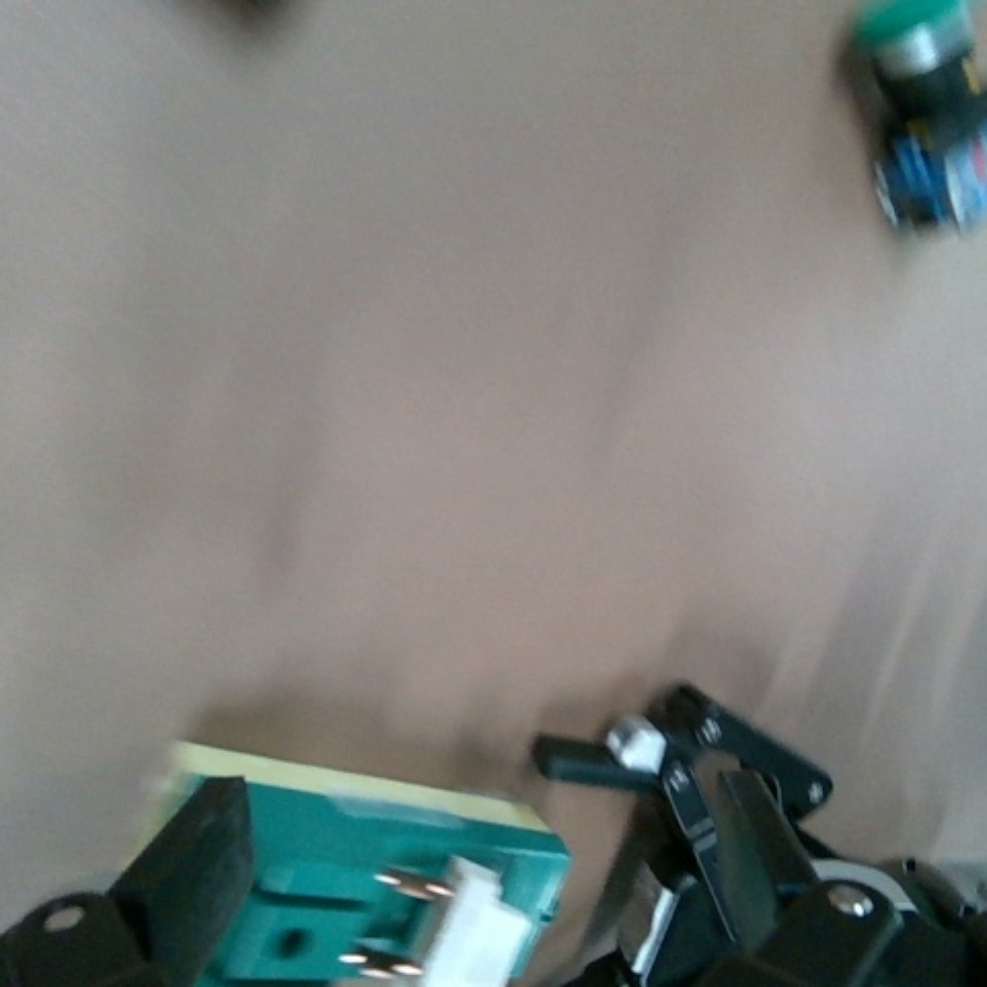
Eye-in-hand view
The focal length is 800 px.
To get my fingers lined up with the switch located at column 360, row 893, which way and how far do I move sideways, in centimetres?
left by 3.2 cm
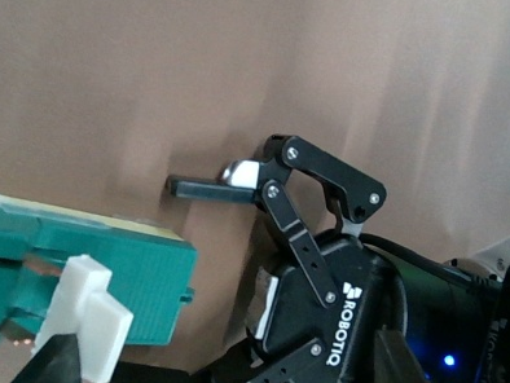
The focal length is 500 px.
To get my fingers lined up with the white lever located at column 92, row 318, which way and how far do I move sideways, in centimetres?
left by 3.9 cm
